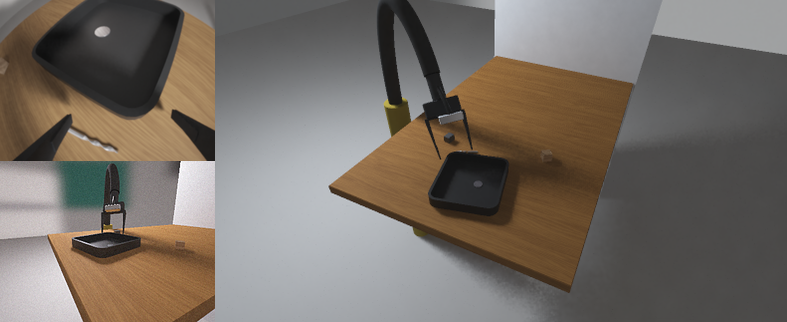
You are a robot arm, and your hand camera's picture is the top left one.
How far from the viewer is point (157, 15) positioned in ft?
0.594

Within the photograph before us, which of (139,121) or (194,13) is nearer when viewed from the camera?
(139,121)

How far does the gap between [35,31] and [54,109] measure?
21.3cm

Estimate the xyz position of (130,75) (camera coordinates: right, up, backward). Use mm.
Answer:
(28, 6, -137)

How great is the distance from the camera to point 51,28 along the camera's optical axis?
0.542 ft

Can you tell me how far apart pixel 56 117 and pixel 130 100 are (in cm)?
9.5

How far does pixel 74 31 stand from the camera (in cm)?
19.1

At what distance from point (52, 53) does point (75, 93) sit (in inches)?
3.44

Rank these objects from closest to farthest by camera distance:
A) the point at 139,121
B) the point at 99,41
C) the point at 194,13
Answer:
the point at 139,121
the point at 99,41
the point at 194,13

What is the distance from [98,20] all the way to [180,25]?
142 millimetres

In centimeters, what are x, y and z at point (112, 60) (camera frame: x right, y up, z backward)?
(0.7, 2.7, -15.1)

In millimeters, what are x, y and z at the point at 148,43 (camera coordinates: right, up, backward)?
(60, 54, -154)

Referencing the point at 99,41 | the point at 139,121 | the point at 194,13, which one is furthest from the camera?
the point at 194,13

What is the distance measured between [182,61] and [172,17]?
0.101m

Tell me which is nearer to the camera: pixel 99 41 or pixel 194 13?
pixel 99 41

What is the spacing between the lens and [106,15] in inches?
7.80

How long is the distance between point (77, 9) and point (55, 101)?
0.169 m

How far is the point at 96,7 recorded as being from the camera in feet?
0.724

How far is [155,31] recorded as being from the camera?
0.163m

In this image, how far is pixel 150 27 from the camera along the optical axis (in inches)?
6.65

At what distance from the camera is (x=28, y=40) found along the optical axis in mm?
220

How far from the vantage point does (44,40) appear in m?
0.163
